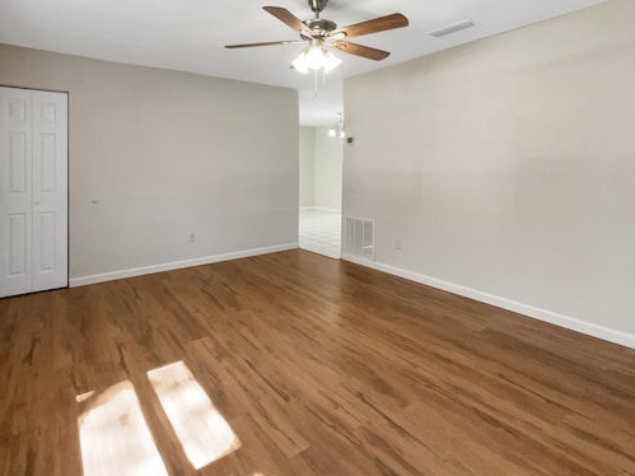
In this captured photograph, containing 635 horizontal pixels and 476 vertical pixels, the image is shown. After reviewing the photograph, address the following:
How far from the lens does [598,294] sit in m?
3.09

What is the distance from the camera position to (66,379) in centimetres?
220

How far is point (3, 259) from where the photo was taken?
11.1 feet

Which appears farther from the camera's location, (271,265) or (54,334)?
(271,265)

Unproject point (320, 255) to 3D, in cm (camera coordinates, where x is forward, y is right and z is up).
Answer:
(555, 2, -24)

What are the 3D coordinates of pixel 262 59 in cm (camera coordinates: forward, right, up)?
(389, -62, 199)

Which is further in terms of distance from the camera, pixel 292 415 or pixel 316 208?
pixel 316 208

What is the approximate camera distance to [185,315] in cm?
324

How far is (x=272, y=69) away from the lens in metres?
4.32

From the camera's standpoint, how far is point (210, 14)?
275cm

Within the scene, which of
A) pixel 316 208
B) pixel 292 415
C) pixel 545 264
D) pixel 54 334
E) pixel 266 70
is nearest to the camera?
pixel 292 415

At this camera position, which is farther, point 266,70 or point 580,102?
point 266,70

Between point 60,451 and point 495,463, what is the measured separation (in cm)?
198

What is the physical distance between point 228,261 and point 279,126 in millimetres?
2156

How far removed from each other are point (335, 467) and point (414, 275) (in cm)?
300

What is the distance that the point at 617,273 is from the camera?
2.98 m

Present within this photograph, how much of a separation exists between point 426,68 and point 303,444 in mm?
3836

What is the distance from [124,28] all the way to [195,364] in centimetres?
286

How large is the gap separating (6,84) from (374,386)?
166 inches

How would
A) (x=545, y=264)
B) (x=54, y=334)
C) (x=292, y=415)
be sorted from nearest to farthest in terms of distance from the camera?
(x=292, y=415) → (x=54, y=334) → (x=545, y=264)

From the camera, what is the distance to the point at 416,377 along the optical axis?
2.43m

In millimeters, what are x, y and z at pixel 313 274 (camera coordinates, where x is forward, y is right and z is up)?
(4574, -65, -435)

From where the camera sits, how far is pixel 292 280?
430 centimetres
